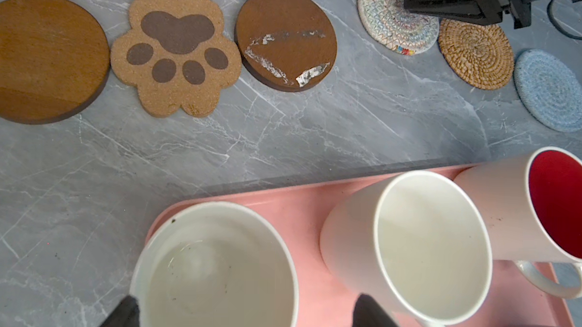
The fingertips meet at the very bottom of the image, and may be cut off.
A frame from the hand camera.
- For this frame, decide whether the end effector is aligned with the paw-shaped coaster near (177, 57) to within 4.5 cm. True or false?
- False
- What distance lies between the red-lined mug near (528, 213) and the tips of the gripper? Roughly is fine.
- Around 26 cm to the red-lined mug near (528, 213).
- The light blue cup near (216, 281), the brown disc near (31, 59): which is nearer to the fingertips?
- Looks like the light blue cup.
- By how much should the gripper move forward to bring its tips level with the paw-shaped coaster near (177, 57)? Roughly is fine.
- The paw-shaped coaster near (177, 57) is 24 cm ahead.
